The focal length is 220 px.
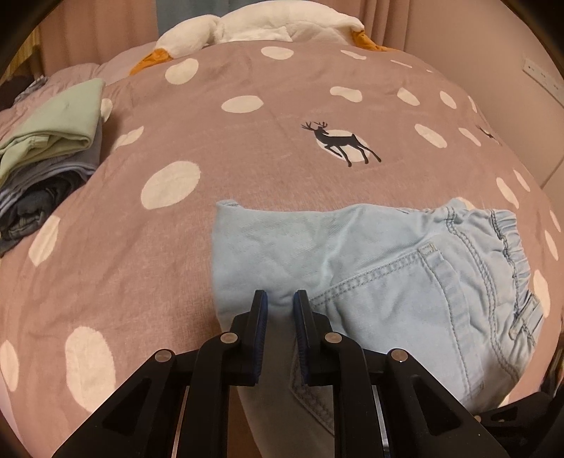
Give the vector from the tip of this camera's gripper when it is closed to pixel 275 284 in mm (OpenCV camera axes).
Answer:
(-3, -8, 1)

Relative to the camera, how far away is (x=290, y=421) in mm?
84

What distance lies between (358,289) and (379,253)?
0.027 metres

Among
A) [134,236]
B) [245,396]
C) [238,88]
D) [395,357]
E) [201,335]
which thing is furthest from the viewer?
[238,88]

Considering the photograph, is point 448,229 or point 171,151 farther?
point 171,151

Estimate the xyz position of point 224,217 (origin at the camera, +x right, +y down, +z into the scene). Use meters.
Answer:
(-0.038, -0.016, 0.140)

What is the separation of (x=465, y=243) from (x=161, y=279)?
0.747ft

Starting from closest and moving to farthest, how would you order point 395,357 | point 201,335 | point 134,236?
point 395,357 → point 201,335 → point 134,236

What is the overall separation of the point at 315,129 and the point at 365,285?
215 millimetres

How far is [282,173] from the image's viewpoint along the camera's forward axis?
20.1 cm

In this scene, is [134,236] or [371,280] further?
[134,236]

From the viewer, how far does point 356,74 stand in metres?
0.353

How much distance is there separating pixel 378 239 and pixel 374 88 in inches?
16.64

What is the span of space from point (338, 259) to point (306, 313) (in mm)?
49

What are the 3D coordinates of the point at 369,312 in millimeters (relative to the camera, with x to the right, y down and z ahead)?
(51, 41, 114)

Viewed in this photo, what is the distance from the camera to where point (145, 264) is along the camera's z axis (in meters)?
0.145

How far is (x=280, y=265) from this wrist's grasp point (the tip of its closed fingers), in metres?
0.020

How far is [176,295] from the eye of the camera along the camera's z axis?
0.133m

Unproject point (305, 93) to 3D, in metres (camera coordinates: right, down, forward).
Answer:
(0.044, -0.262, 0.319)

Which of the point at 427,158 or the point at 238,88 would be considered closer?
the point at 427,158

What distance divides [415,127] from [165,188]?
1.273 ft

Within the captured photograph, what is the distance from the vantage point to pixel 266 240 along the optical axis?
141mm

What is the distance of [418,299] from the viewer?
0.110 meters

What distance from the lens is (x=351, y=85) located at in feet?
1.143

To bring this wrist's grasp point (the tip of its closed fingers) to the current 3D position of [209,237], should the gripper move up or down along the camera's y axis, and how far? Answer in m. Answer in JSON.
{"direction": "up", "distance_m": 0.038}

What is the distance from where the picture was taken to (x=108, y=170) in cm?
20.8

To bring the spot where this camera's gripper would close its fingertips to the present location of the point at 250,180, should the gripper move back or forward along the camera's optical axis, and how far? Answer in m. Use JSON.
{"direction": "forward", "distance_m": 0.064}
